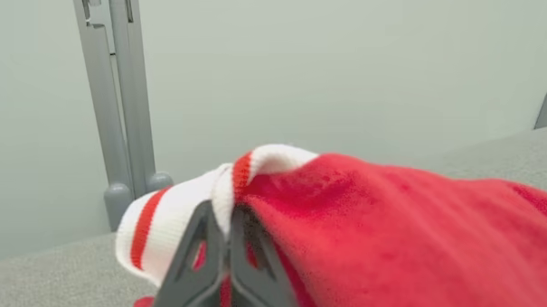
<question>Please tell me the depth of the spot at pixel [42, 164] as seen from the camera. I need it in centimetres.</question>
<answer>55.7</answer>
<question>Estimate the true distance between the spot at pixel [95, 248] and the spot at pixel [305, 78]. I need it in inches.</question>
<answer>19.0</answer>
